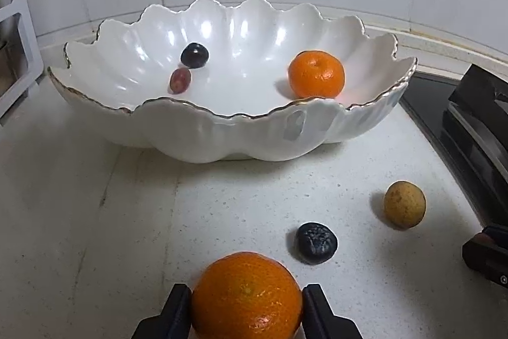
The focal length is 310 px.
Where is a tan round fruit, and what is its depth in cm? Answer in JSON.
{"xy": [405, 205], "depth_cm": 15.8}
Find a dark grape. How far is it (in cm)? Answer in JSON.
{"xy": [195, 54], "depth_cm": 28.3}
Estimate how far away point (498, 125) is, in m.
0.194
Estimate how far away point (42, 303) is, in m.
0.135
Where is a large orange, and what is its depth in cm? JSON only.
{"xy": [247, 306], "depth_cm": 10.2}
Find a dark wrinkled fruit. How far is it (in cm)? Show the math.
Pixel: (316, 242)
Edge pixels: (305, 223), (324, 261)
Span in the image = √((324 - 305)² + (261 - 223)²) = 42 px
Real span ≈ 2.2 cm
Depth = focal length × real span / span in the image = 310 × 2.2 / 42 = 16.2 cm
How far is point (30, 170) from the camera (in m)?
0.208
